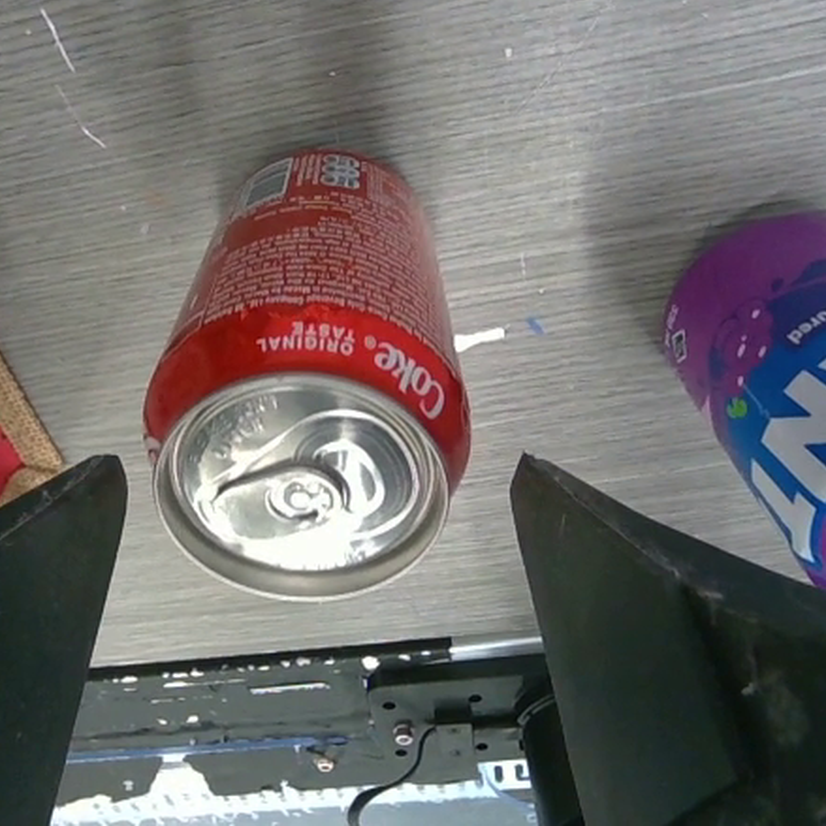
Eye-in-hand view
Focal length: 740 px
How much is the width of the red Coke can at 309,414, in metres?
0.060
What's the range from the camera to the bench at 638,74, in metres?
0.199
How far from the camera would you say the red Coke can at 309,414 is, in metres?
0.126
